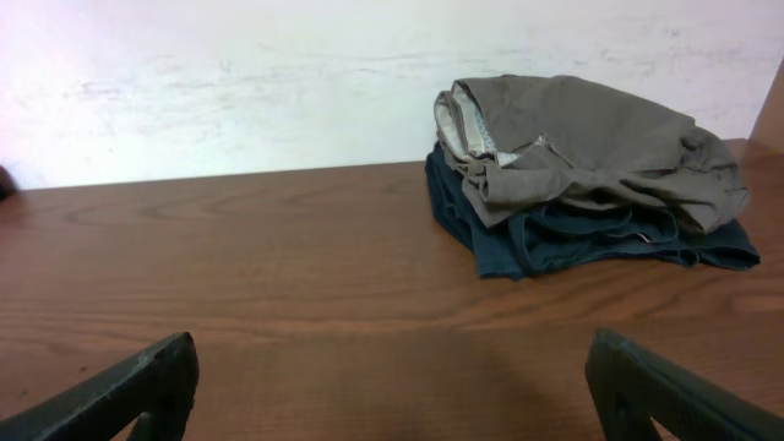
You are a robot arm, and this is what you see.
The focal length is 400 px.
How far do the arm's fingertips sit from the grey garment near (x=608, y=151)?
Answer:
0.41 metres
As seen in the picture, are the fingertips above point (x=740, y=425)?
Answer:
yes
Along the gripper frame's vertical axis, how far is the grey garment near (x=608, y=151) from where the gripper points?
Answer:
0.04 metres down
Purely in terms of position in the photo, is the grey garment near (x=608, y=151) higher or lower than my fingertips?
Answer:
higher
